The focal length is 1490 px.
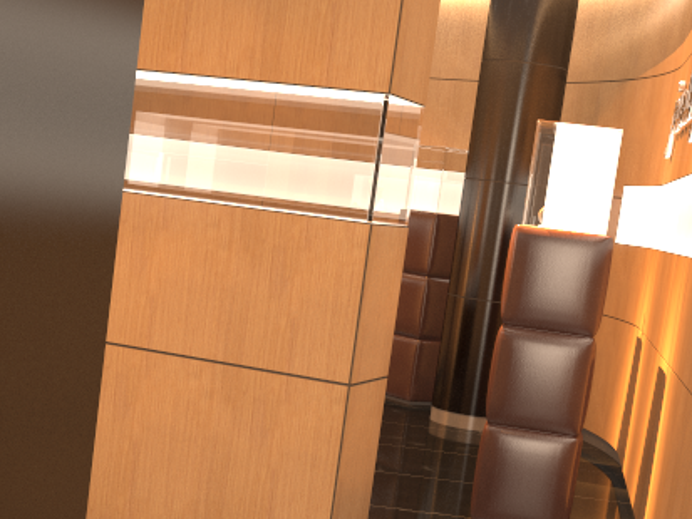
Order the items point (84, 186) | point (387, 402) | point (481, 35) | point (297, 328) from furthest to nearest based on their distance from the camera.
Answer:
1. point (481, 35)
2. point (387, 402)
3. point (297, 328)
4. point (84, 186)

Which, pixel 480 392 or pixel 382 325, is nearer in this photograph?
pixel 382 325

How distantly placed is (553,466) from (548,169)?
142 cm

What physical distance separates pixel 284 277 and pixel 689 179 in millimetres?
3529

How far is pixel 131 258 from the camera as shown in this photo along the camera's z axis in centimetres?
498

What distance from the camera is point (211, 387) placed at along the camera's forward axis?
4.89 metres

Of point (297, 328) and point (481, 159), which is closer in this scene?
point (297, 328)

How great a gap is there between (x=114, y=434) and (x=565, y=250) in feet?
9.62

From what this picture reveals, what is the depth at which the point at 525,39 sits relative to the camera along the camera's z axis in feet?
34.7

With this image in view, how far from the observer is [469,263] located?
422 inches

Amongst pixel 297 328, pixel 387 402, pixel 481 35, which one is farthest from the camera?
pixel 481 35

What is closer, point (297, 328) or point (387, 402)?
point (297, 328)

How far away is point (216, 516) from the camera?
16.0ft

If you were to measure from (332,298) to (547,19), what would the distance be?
20.5 ft

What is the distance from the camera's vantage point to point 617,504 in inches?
334

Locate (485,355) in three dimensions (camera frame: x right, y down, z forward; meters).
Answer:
(0.99, 0.69, 10.67)

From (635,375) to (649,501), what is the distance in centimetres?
240

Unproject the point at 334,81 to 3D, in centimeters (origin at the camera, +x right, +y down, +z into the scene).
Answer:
(-4, -56, 476)

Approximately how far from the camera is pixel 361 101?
15.5ft

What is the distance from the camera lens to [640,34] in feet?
35.5

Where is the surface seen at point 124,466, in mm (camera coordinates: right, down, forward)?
(-753, 703, 4989)

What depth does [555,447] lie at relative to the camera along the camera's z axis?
724 centimetres

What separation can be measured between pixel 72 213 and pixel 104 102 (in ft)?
0.43
